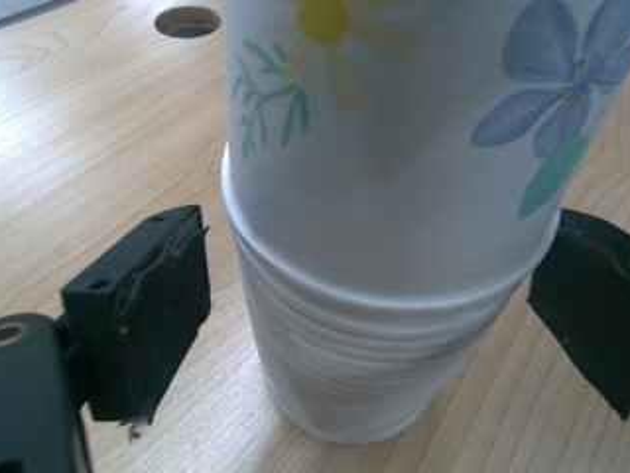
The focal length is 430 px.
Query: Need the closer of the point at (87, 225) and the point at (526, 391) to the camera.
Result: The point at (526, 391)
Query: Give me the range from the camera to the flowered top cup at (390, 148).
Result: 0.050 metres
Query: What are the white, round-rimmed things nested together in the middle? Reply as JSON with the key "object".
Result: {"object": "stack of cups"}
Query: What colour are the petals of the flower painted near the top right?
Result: The petals are a soft blue-purple.
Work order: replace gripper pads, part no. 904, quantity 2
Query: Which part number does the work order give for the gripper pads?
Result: Part no. 904
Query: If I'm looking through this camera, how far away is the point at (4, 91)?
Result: 0.271 metres
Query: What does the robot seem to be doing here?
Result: Reaching around a stack of cups, perhaps to grasp it
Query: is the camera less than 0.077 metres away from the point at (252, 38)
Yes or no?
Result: Yes
